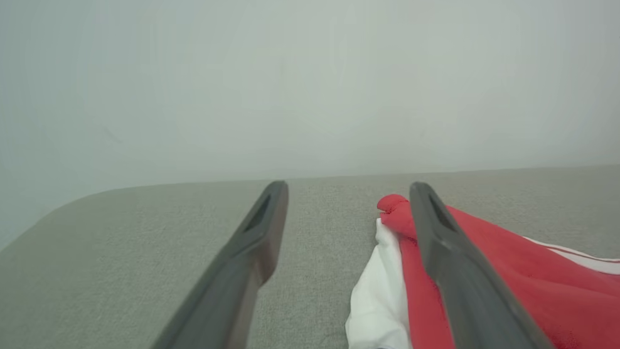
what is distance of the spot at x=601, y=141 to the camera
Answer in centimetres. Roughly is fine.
59 cm
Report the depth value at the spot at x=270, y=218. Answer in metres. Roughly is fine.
0.09 m
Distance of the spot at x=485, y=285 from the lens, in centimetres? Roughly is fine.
6 cm
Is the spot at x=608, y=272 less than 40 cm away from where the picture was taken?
yep
